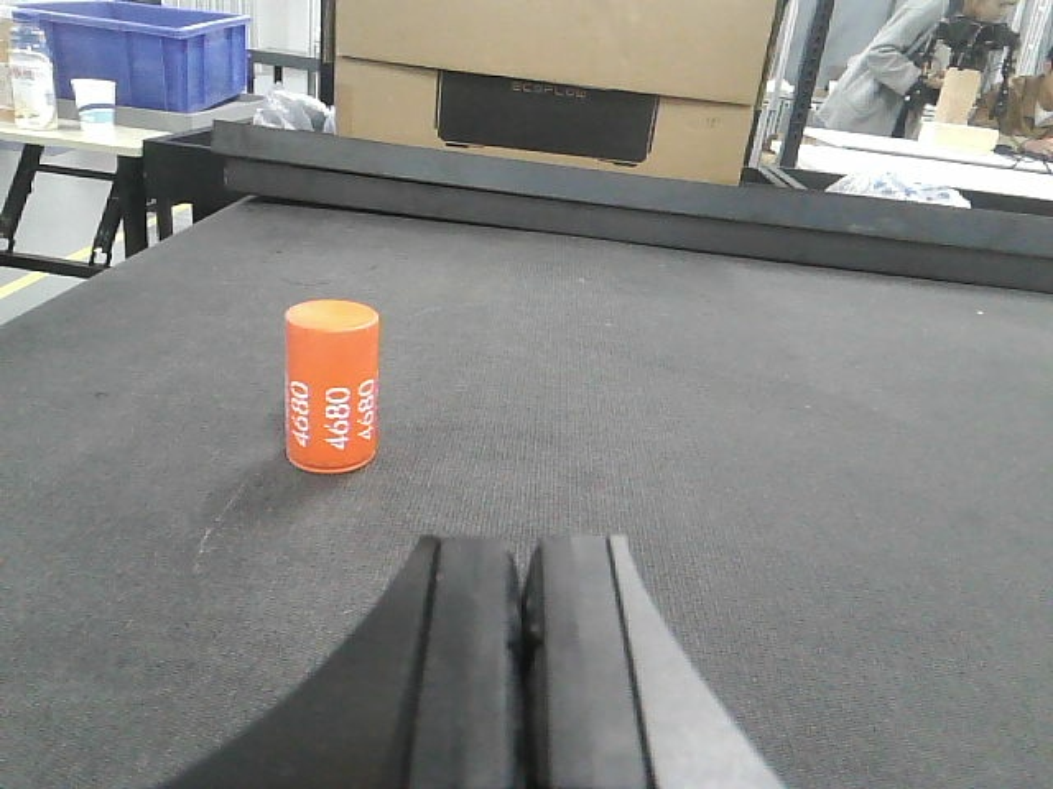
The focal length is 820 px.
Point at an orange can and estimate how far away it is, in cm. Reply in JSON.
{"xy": [331, 387], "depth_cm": 39.8}
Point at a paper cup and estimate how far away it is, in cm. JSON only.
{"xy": [92, 102], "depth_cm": 145.5}
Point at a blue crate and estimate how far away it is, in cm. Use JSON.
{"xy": [134, 50], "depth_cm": 150.4}
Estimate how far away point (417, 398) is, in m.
0.511
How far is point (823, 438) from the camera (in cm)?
52.2
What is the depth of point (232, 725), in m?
0.279
